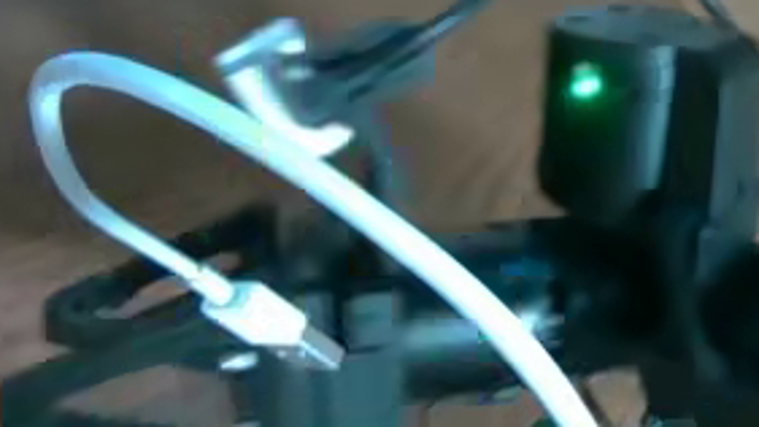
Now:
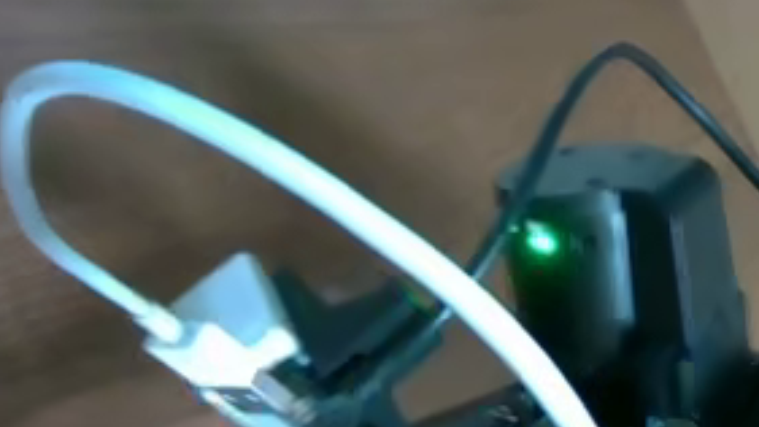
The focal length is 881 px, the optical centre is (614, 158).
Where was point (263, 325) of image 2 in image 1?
moved
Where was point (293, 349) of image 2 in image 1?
moved
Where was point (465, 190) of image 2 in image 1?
[422, 135]
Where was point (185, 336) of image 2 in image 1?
moved
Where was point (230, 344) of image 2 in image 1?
moved
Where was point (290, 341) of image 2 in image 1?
moved
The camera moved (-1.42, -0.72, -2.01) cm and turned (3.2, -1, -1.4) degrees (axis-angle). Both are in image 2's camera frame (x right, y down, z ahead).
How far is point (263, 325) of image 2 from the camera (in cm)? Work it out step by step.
Match in image 1: it moved, so can't triangulate
Depth ≈ 20.9 cm
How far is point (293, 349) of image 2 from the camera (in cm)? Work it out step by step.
Match in image 1: it moved, so can't triangulate
Depth ≈ 20.9 cm
